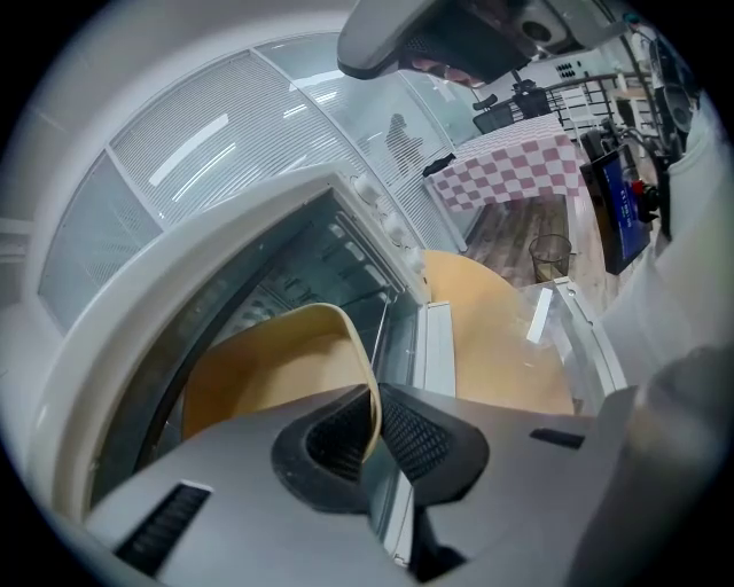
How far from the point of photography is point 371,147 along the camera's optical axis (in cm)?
95.6

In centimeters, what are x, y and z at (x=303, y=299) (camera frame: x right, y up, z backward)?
(-12.8, -1.2, -32.5)

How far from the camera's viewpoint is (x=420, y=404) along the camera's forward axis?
7.5 cm

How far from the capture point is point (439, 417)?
0.061 m

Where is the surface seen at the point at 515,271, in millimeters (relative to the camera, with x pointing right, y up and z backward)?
(1112, 173, -1079)

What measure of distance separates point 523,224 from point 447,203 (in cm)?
88.5

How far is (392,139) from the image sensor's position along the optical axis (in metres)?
1.025

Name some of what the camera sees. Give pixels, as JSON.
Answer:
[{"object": "container", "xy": [270, 373]}]

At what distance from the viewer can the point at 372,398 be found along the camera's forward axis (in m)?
0.099

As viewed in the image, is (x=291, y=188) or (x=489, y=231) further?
(x=489, y=231)

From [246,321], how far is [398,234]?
0.293m

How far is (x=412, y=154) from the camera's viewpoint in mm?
1133

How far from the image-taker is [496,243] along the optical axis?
1.385m

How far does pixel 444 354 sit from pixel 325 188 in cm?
23.6

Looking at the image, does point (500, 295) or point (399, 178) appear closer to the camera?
point (500, 295)

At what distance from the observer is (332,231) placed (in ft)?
0.680

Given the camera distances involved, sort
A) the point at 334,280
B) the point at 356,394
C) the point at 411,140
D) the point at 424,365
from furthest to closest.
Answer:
the point at 411,140 → the point at 334,280 → the point at 424,365 → the point at 356,394

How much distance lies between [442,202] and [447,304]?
138.7 centimetres
